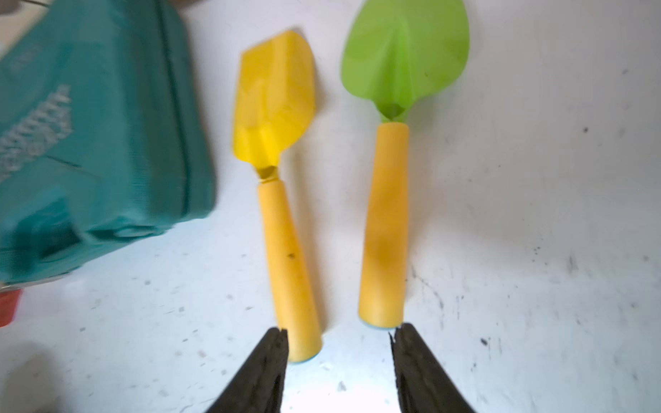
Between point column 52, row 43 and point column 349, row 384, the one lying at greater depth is point column 52, row 43.
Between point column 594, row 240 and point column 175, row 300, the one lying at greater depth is point column 175, row 300.
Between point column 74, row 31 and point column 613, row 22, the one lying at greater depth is point column 74, row 31.
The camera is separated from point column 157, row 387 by 21cm.
